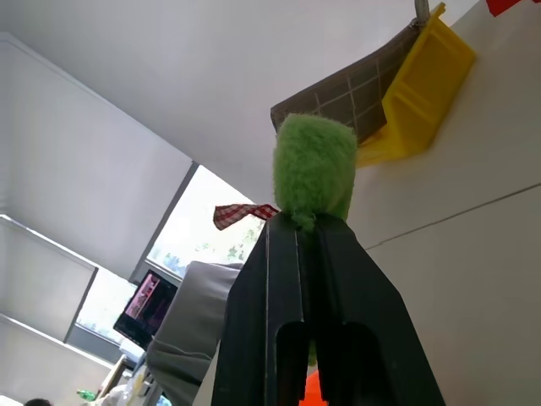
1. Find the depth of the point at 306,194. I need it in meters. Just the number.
0.088
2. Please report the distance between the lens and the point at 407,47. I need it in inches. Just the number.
15.1
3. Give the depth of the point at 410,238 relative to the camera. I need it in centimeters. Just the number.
31.0
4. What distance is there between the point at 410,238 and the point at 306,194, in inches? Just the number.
10.1
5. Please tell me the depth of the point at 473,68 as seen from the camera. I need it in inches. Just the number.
14.6
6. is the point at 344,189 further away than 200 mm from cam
nope
